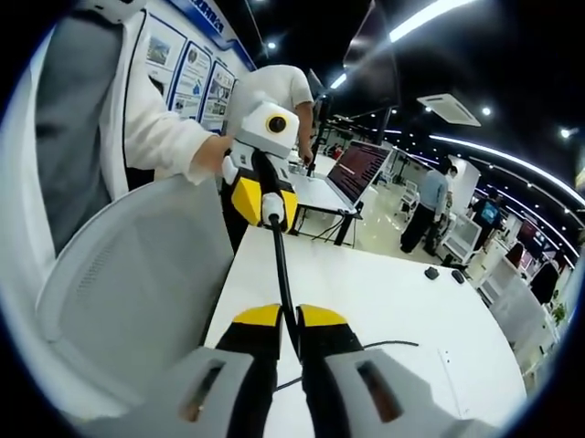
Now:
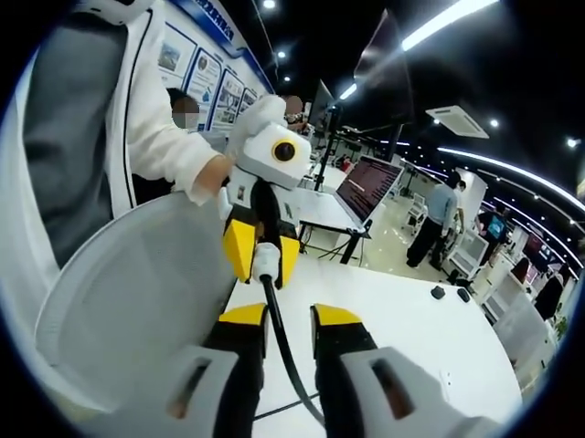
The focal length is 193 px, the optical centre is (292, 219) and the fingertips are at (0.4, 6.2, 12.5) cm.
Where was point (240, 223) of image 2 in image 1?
[247, 179]
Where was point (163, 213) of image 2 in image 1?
[161, 194]
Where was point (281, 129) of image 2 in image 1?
[273, 106]
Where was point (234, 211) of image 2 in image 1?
[240, 172]
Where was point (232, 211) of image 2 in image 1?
[238, 172]
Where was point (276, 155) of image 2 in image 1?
[270, 128]
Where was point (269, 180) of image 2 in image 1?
[264, 150]
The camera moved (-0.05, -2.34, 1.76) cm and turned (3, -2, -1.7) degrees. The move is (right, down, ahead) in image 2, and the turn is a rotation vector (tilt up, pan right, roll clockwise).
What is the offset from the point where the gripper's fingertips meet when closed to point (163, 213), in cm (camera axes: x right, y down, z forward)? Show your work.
Match in image 1: (161, 194)
Lens distortion: too large to triangulate
Depth by eye ≈ 26.1 cm
Right of the camera ≈ -20.9 cm
Down from the camera ≈ -1.0 cm
Offset = (right, down, depth) − fingertips = (-20.9, -1.0, 26.1) − (0.4, 6.2, 12.5) = (-21.3, -7.2, 13.6) cm
Would closing now pinch that exact spot? no
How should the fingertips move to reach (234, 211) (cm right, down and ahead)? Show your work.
Match in image 1: (240, 172)
Lens distortion: too large to triangulate
Depth by eye ≈ 16.0 cm
Right of the camera ≈ -5.0 cm
Down from the camera ≈ -0.7 cm
Offset = (right, down, depth) − fingertips = (-5.0, -0.7, 16.0) − (0.4, 6.2, 12.5) = (-5.4, -6.9, 3.5) cm
Would closing now pinch that exact spot? no
